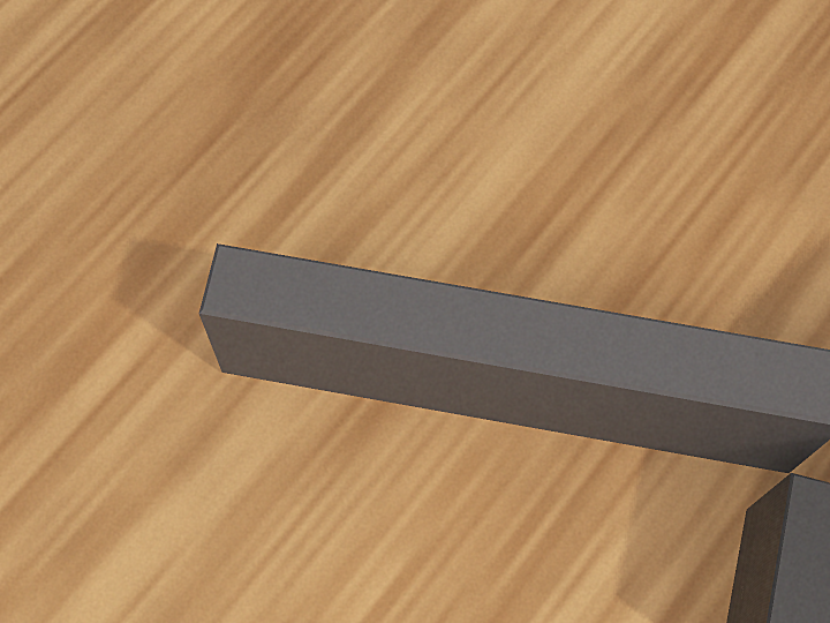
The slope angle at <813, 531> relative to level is 0 deg.
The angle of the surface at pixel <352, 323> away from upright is 90 deg.
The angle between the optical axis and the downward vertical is 21 deg.
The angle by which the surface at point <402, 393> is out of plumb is 0 deg.
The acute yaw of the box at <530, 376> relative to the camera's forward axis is 82 deg.
